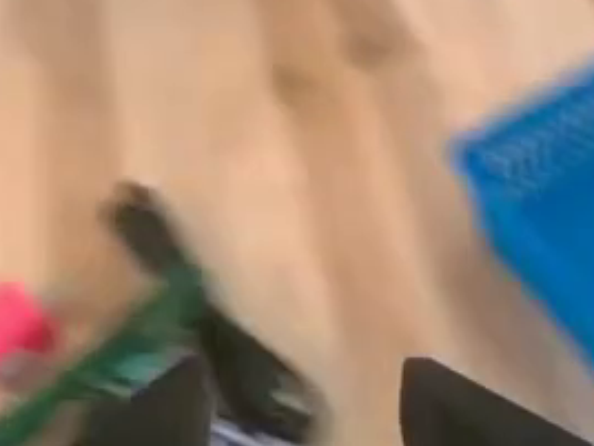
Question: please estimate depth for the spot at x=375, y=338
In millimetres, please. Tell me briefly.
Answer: Somewhere near 318 millimeters.

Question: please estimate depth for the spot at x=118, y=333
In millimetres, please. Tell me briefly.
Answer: Somewhere near 300 millimeters.

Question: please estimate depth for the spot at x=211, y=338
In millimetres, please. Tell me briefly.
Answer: Somewhere near 305 millimeters.

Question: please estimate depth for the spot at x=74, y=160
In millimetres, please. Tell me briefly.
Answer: Somewhere near 391 millimeters.

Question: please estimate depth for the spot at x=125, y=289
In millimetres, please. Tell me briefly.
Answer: Somewhere near 345 millimeters.

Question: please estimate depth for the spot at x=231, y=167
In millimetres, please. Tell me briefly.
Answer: Somewhere near 376 millimeters.

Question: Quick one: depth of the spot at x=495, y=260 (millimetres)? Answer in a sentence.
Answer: I'd estimate 331 millimeters.

